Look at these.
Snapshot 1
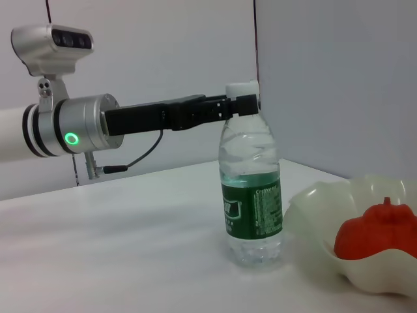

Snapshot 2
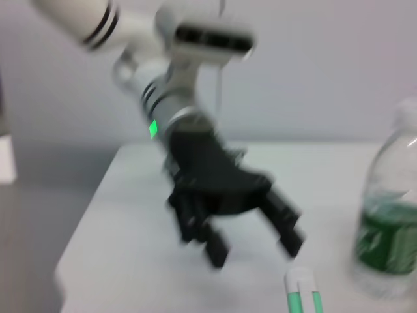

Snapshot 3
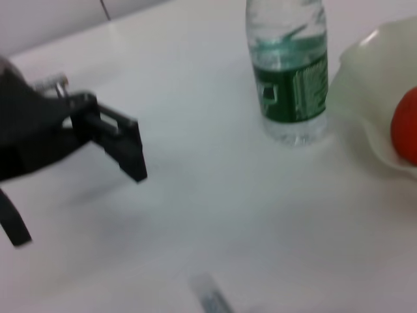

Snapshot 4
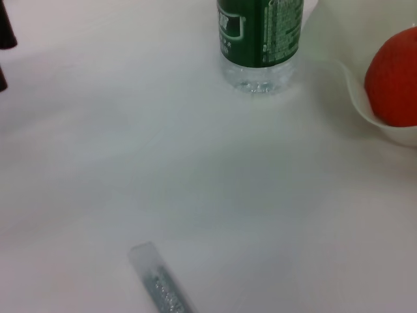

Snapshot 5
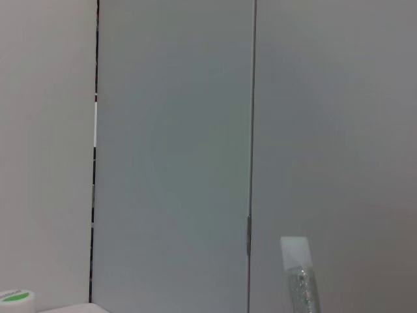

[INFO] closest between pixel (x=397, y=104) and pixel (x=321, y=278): pixel (x=397, y=104)
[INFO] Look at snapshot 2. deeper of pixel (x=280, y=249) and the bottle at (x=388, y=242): pixel (x=280, y=249)
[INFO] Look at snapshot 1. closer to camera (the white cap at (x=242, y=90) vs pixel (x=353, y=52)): white cap at (x=242, y=90)
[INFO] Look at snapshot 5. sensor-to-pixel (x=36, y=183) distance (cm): 69.9
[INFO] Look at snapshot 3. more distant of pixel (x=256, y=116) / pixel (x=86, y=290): pixel (x=256, y=116)
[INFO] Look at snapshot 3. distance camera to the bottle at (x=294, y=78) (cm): 29.8
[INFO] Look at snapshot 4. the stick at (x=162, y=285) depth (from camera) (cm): 20.2
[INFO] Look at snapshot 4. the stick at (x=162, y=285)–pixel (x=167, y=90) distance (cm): 16.5
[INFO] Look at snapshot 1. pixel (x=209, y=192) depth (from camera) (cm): 63.4
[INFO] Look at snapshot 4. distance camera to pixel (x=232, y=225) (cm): 23.0
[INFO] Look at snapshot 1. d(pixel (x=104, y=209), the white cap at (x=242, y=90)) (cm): 33.0
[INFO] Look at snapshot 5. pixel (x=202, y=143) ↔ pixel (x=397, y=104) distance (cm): 25.8
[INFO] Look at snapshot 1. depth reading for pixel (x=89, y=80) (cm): 73.6
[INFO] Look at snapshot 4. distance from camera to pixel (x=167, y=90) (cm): 31.6
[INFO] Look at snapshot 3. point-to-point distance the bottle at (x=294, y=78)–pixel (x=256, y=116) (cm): 9.8
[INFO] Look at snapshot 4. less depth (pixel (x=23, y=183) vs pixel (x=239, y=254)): pixel (x=239, y=254)
